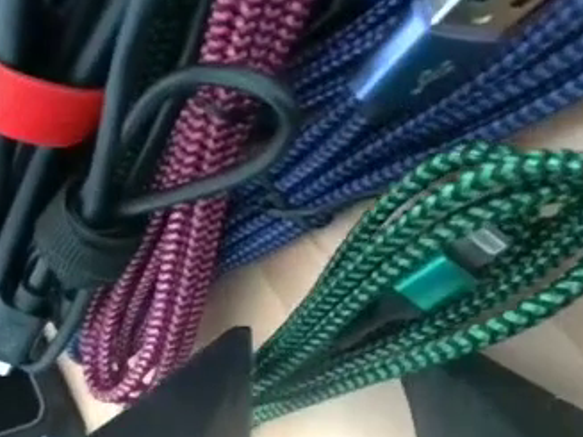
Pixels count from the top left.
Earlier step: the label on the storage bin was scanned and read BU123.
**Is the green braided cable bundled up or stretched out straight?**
Bundled up

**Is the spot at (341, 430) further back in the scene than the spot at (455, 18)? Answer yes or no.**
Yes

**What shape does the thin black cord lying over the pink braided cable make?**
A rounded loop

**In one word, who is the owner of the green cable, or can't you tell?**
Unknown

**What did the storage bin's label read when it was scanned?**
BU123

